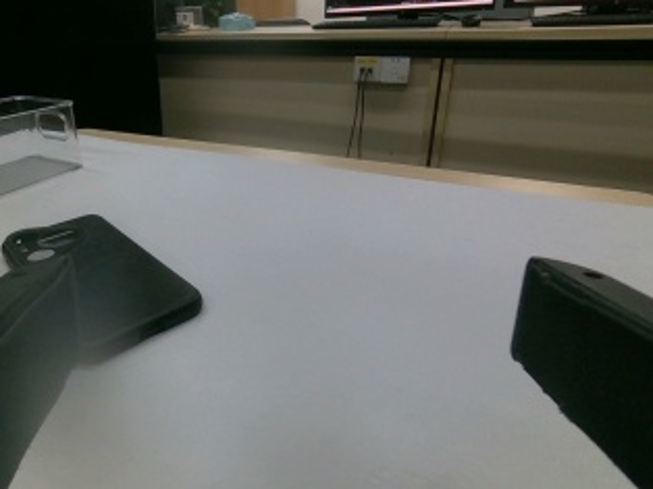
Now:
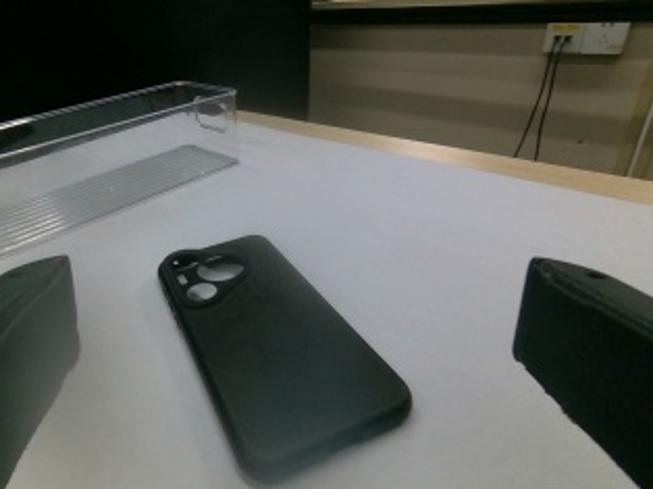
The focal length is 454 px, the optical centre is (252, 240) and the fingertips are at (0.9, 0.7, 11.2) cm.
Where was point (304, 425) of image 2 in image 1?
[119, 322]
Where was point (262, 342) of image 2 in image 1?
[90, 278]
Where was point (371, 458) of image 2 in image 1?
[170, 339]
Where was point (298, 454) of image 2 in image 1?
[112, 341]
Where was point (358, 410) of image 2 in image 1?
[160, 308]
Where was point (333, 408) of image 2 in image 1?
[142, 309]
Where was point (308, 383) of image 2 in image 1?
[125, 298]
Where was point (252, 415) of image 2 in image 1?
[80, 323]
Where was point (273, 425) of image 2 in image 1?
[95, 326]
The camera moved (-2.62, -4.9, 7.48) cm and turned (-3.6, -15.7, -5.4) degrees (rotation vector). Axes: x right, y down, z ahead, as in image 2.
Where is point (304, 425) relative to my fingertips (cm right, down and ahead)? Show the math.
Match in image 1: (119, 322)
Lens distortion: small
Without the rotation = (119, 322) rotated by (3.6, 15.7, 5.4) degrees = (242, 283)
Disparity in y = 283 - 425 = -142 px
Pixels from centre = 283 - 240 = 43 px
Depth = (focal length * move down - pixels from centre * move ahead) / disparity = (454 * (-4.9) - 43 * 7.48) / (-142) = (-2224.6 - 321.64) / (-142) = -2546.24 / (-142) = 17.9 cm
Right of the camera = (x - centre x) * depth / focal length = (304 - 252) * 17.9 / 454 = 2.1 cm
Down from the camera = (y - centre y) * depth / focal length = (425 - 240) * 17.9 / 454 = 7.3 cm
Offset = (right, down, depth) - fingertips = (2.1, 7.3, 17.9) - (0.9, 0.7, 11.2) = (1.2, 6.6, 6.7) cm
Would closing now pinch that exact spot? no
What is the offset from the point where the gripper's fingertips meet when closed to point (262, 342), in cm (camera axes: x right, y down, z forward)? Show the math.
Match in image 1: (90, 278)
Lens distortion: small
Without the rotation = (90, 278) rotated by (3.6, 15.7, 5.4) degrees = (219, 239)
Disparity in y = 239 - 342 = -103 px
Pixels from centre = 239 - 240 = -1 px
Depth = (focal length * move down - pixels from centre * move ahead) / disparity = (454 * (-4.9) - (-1) * 7.48) / (-103) = (-2224.6 - (-7.48)) / (-103) = -2217.12 / (-103) = 21.5 cm
Right of the camera = (x - centre x) * depth / focal length = (262 - 252) * 21.5 / 454 = 0.5 cm
Down from the camera = (y - centre y) * depth / focal length = (342 - 240) * 21.5 / 454 = 4.8 cm
Offset = (right, down, depth) - fingertips = (0.5, 4.8, 21.5) - (0.9, 0.7, 11.2) = (-0.4, 4.1, 10.3) cm
Would closing now pinch that exact spot? no
